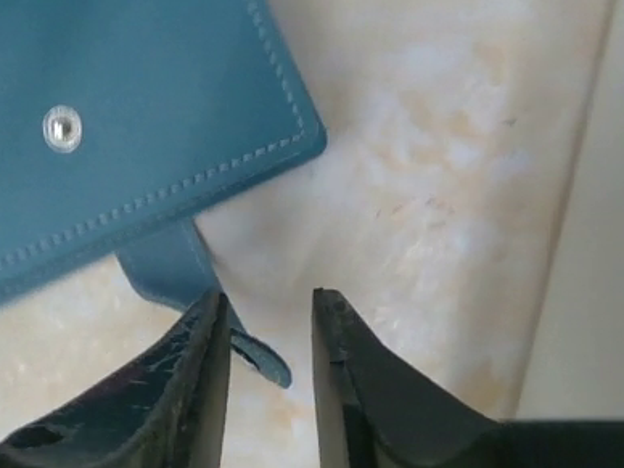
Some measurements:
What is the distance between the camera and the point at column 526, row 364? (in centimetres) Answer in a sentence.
The point at column 526, row 364 is at a depth of 19.8 centimetres.
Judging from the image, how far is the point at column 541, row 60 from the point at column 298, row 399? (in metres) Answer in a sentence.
The distance from the point at column 541, row 60 to the point at column 298, row 399 is 0.112 metres.
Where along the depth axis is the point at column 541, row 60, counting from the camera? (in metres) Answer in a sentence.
The point at column 541, row 60 is at a depth of 0.181 metres.
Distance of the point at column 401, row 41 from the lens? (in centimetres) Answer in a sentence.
The distance from the camera to the point at column 401, row 41 is 17.8 centimetres.
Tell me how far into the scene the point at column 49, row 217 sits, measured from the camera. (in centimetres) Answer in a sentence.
The camera is separated from the point at column 49, row 217 by 15.4 centimetres.
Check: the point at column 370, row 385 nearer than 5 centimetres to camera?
no
